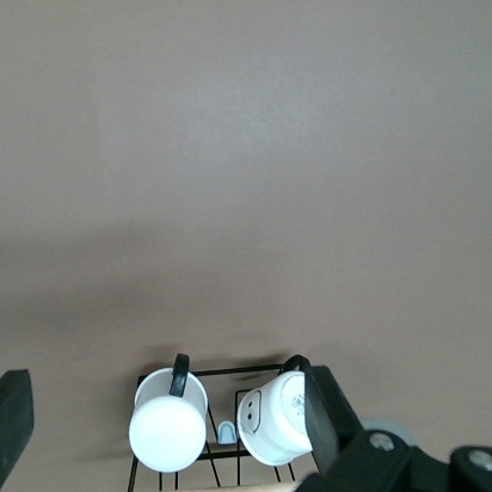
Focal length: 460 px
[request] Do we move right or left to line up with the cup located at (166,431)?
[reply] Left
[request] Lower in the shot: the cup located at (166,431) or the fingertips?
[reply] The cup located at (166,431)
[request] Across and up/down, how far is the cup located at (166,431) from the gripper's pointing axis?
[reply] 24 mm left, then 230 mm down
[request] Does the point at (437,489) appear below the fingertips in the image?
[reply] Yes
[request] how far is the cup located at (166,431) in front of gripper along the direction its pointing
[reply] 326 mm
